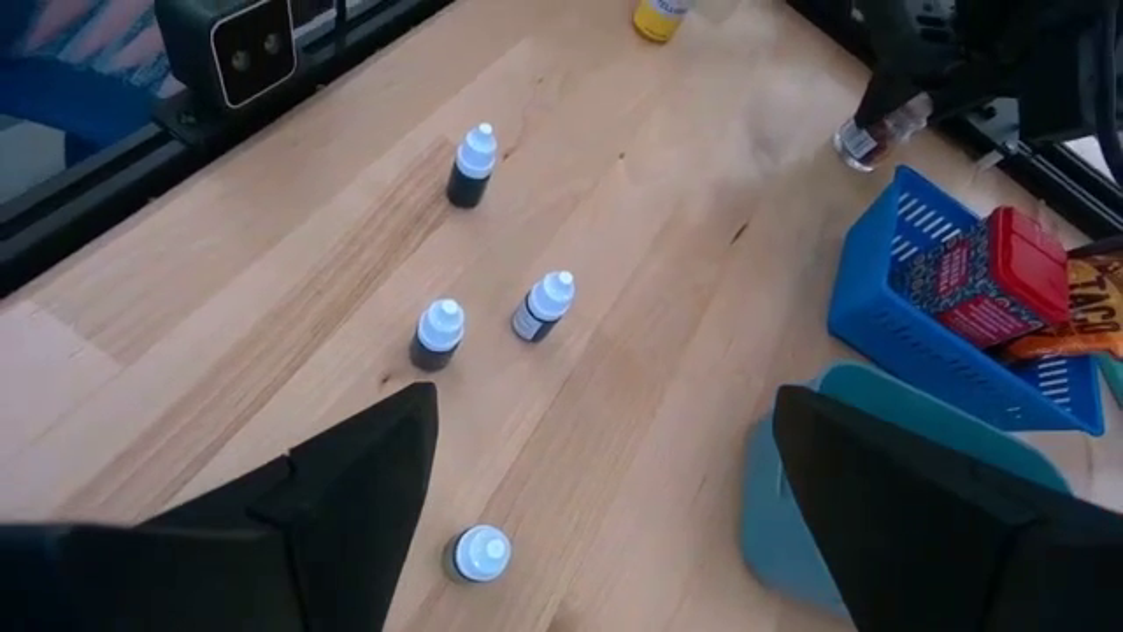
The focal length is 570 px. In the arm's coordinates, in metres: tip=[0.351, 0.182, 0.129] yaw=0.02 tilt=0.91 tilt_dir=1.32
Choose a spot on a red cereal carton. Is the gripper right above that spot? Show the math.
Red cereal carton: pixel (985, 281)
Where the gripper would land: (466, 521)
Error right in the picture ≈ 0.243 m
Error up in the picture ≈ 0.119 m
Picture right, in the arm's axes = (cos(yaw), sin(yaw)) = (cos(0.02), sin(0.02)) = (1.000, 0.020)
Picture up, in the arm's axes = (-sin(yaw), cos(yaw)) = (-0.020, 1.000)
Move = error right * picture right + error up * picture up = 0.243 * (1.000, 0.020) + 0.119 * (-0.020, 1.000) = (0.241, 0.124) m
New position = tip + move = (0.351, 0.182) + (0.241, 0.124) = (0.592, 0.306) m
Length of the move = sqrt(0.241^2 + 0.124^2) = 0.271 m
Lined up (within 0.02 m)? 0.271 >= 0.02, so no
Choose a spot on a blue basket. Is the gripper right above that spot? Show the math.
Blue basket: pixel (1043, 395)
Where the gripper would land: (466, 521)
Error right in the picture ≈ 0.290 m
Error up in the picture ≈ 0.070 m
Picture right, in the arm's axes = (cos(yaw), sin(yaw)) = (cos(0.02), sin(0.02)) = (1.000, 0.020)
Picture up, in the arm's axes = (-sin(yaw), cos(yaw)) = (-0.020, 1.000)
Move = error right * picture right + error up * picture up = 0.290 * (1.000, 0.020) + 0.070 * (-0.020, 1.000) = (0.289, 0.076) m
New position = tip + move = (0.351, 0.182) + (0.289, 0.076) = (0.640, 0.258) m
Length of the move = sqrt(0.289^2 + 0.076^2) = 0.299 m
Lined up (within 0.02 m)? 0.299 >= 0.02, so no
